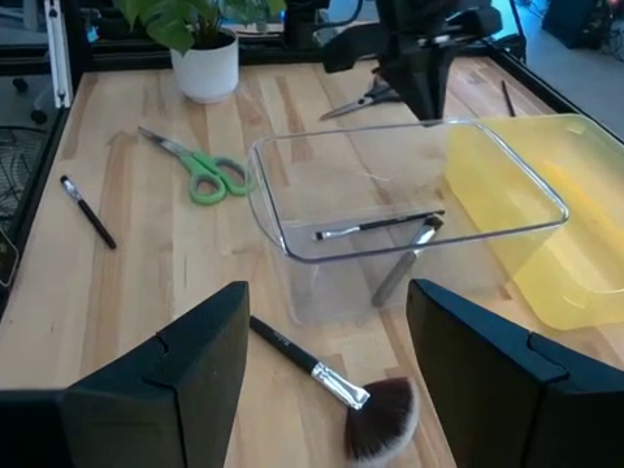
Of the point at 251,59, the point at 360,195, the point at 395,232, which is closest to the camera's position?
the point at 395,232

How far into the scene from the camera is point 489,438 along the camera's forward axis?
73 mm

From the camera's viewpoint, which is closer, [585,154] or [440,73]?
[440,73]

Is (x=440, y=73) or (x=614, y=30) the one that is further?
(x=614, y=30)

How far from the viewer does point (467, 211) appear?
488 mm

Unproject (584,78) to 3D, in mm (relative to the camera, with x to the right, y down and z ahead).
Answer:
(1838, -1049, 2888)

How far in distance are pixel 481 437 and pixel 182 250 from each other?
14.77 inches

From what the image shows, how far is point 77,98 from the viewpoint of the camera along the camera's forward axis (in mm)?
602

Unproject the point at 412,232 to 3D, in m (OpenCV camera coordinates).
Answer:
(0.107, -0.002, 0.458)

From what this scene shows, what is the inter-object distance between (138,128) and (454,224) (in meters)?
0.418

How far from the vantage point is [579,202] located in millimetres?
516

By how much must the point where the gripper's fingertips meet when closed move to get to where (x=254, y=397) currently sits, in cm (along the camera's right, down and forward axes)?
(-5.1, 10.5, 20.9)

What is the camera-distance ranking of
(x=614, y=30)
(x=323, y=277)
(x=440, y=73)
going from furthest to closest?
(x=614, y=30)
(x=440, y=73)
(x=323, y=277)

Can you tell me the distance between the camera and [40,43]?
661 mm

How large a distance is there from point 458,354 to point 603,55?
4026 millimetres

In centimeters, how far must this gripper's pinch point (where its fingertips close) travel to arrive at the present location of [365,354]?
25.8

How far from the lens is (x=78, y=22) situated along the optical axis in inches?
24.16

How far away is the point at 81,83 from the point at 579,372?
73.3cm

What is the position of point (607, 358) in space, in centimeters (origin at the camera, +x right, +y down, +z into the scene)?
(25.2, 10.6, 36.6)

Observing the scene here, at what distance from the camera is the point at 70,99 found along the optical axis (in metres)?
0.588

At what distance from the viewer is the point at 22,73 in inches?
24.99

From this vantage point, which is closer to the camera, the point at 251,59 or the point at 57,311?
the point at 57,311

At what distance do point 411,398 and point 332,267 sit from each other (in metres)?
0.114

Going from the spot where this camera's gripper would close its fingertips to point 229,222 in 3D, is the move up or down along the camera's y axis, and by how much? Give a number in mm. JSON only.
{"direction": "up", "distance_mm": 30}

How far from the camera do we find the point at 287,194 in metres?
0.487

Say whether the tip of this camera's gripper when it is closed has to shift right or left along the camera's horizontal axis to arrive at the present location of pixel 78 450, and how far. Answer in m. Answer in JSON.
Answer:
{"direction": "left", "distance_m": 0.028}
